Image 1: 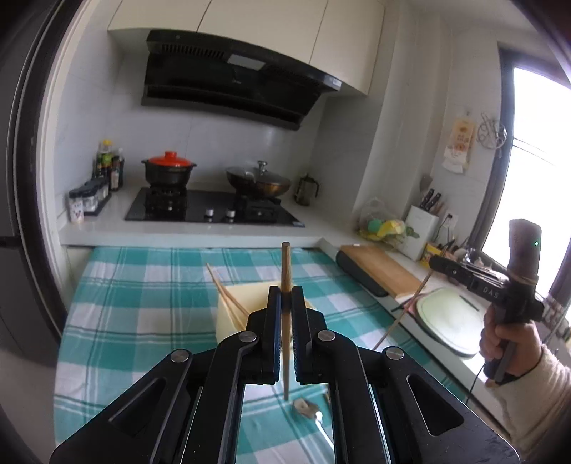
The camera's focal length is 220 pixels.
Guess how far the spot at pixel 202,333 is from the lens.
I'd estimate 0.415 meters.
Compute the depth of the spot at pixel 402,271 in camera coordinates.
Somewhere near 0.754 meters.
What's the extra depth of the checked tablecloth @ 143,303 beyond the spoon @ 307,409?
The gap is 0.128 meters.
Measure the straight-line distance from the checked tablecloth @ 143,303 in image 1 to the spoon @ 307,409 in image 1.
0.421 meters
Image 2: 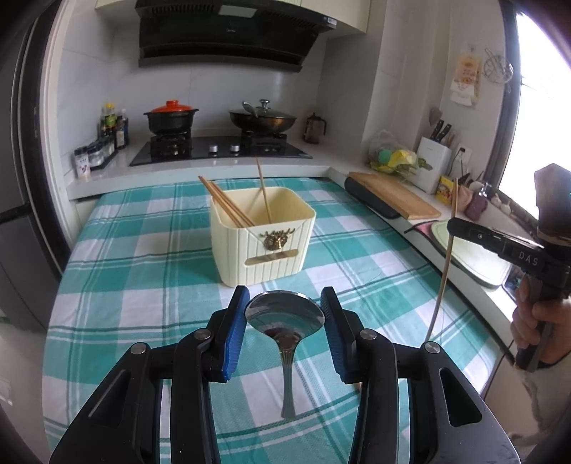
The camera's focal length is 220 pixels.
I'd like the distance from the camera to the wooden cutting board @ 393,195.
Depth: 0.657 meters.
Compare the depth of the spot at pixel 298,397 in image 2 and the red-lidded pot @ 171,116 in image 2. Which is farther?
The red-lidded pot @ 171,116 in image 2 is further away.
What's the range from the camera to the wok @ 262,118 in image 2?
About 0.811 meters from the camera.
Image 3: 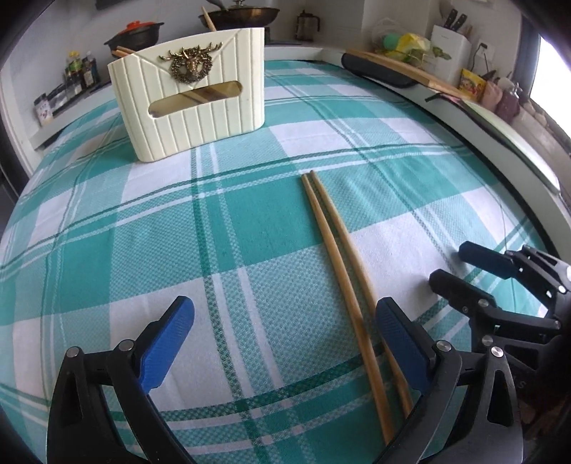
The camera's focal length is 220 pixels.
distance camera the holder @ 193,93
It's about 0.168 meters away.
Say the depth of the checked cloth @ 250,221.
0.157 meters, roughly.
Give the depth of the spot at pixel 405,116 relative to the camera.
Approximately 0.310 meters.
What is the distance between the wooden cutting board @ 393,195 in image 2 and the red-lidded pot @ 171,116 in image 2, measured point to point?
Roughly 0.880 meters.
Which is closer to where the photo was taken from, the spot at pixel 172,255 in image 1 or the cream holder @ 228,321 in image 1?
The cream holder @ 228,321 in image 1, it seems.
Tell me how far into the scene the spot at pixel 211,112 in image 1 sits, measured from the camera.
The depth is 1.008 meters.
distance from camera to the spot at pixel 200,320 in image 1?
Somewhere near 0.445 meters.
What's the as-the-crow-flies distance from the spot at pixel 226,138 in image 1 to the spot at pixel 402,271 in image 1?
Close to 1.093 meters.
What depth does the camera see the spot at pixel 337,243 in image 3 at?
Approximately 0.147 meters.
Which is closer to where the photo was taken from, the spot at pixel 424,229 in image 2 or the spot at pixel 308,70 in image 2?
The spot at pixel 424,229 in image 2 is nearer the lens.
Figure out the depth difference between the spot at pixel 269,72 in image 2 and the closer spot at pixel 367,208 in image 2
Around 0.296 meters deeper.
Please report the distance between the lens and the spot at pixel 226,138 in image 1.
Depth: 1.111 meters.
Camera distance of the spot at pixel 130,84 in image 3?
Roughly 0.126 meters.
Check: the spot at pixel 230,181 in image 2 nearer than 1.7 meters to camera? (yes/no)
yes
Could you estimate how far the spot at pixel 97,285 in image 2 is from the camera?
0.297 meters.
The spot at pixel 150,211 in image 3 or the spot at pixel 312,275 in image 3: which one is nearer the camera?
That's the spot at pixel 312,275 in image 3.
